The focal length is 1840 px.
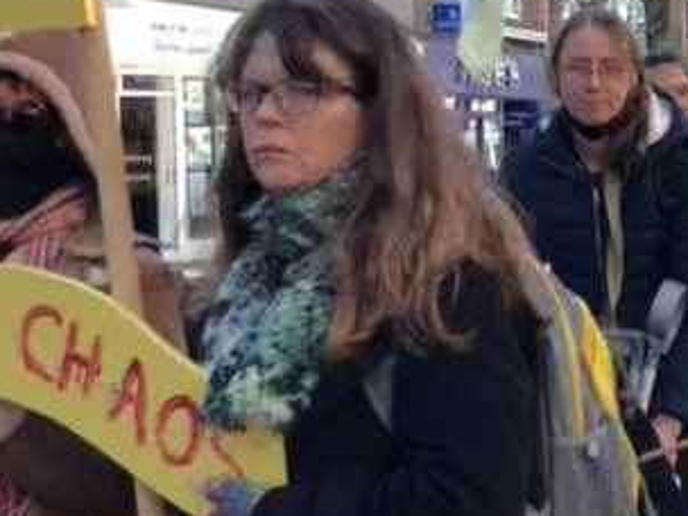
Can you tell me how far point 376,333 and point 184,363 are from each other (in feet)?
1.19

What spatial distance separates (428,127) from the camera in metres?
2.32

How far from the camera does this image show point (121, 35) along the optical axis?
29.1 metres

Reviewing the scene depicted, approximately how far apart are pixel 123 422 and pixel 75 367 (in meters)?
0.10

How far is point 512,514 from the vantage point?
2.14 m

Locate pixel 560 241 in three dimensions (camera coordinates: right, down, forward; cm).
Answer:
(54, -4, 461)

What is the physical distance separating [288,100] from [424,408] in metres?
0.44

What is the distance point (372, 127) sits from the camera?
231 centimetres

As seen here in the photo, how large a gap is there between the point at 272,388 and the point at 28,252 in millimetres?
673

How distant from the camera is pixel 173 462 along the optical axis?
96.7 inches

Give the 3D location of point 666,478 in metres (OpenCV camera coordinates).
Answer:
(0.72, 0.49, 4.06)

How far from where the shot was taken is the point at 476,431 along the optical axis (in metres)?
2.13

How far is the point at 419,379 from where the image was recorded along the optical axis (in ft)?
7.08

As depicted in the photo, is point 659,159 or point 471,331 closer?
point 471,331

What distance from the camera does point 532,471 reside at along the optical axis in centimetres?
238

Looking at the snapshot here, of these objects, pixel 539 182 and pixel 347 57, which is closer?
pixel 347 57

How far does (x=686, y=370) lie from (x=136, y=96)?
86.2 ft

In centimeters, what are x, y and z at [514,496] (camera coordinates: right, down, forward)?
(20, 28, 214)

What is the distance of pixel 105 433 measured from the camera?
99.6 inches

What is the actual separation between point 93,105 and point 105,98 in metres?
0.02

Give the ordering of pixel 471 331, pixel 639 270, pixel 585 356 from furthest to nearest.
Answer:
pixel 639 270 → pixel 585 356 → pixel 471 331

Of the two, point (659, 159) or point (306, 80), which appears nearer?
point (306, 80)

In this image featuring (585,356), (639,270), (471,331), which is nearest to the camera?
(471,331)
